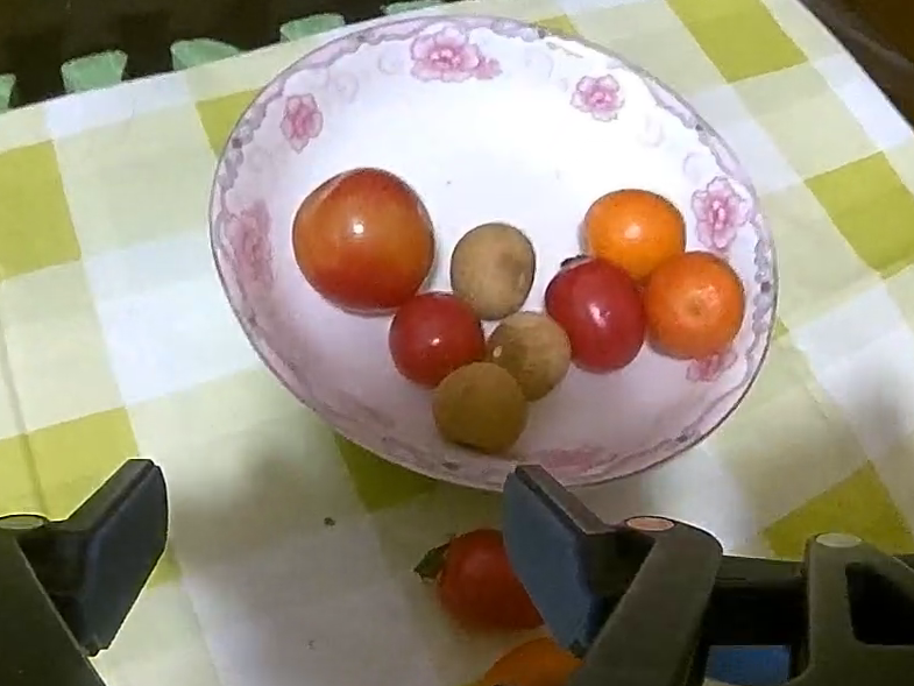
**If the aim is to nudge the red tomato near <358, 233> so it ends up nearer the orange near <630, 227>, should the gripper contact the red tomato near <358, 233> on its right or left side from the camera's perspective?**
Left

**In the camera's image, would moving the red tomato near <358, 233> straight to the left head it toward the orange near <630, 227>?**
No

